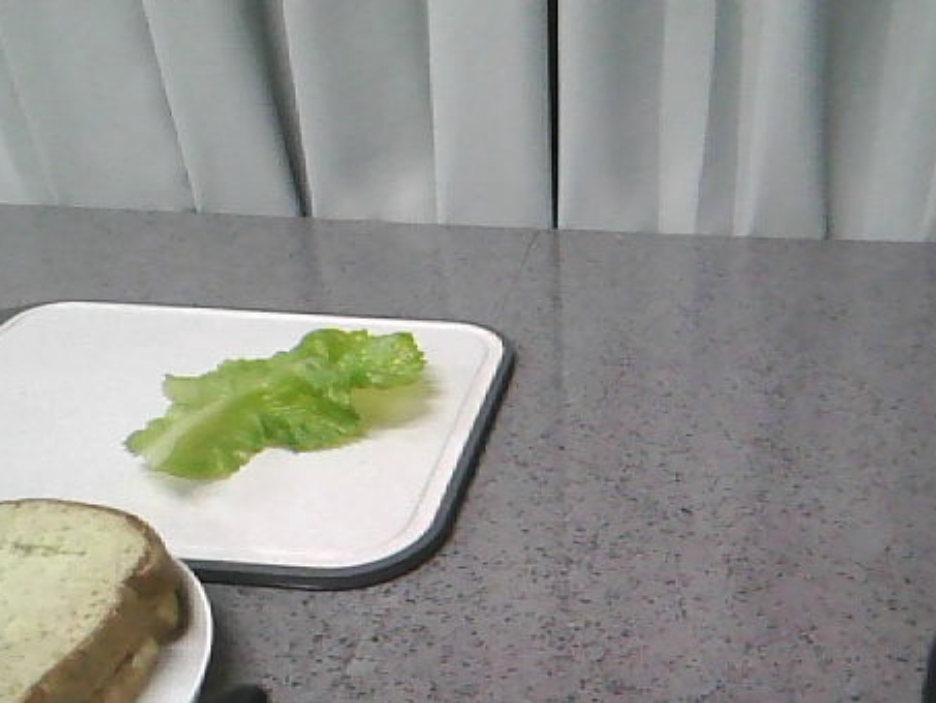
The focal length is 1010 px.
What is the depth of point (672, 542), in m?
0.444
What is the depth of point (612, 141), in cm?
73.5
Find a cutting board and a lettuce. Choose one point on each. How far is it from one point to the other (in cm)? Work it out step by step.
Cutting board: pixel (50, 416), depth ~ 52.5 cm
Lettuce: pixel (275, 402), depth ~ 50.5 cm
Offset across the image ~ 12.1 cm
Depth offset = 52.5 - 50.5 = 2.0 cm
Distance = sqrt(offset across the image**2 + depth offset**2) = sqrt(12.1**2 + 2.0**2) = 12.3 cm
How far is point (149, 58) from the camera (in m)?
0.735
